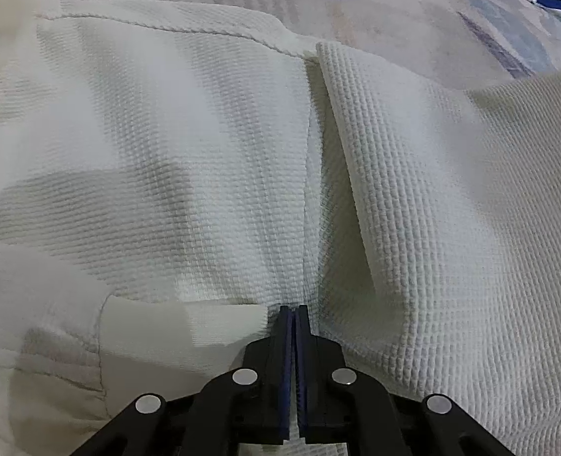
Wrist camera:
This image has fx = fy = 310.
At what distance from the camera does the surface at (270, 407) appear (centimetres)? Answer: About 6.7 centimetres.
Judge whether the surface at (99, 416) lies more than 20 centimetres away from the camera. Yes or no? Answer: No.
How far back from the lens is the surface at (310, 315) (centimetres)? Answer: About 11.5 centimetres.
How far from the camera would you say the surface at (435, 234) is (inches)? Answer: About 3.9 inches.
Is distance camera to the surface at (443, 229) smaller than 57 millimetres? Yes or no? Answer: No.
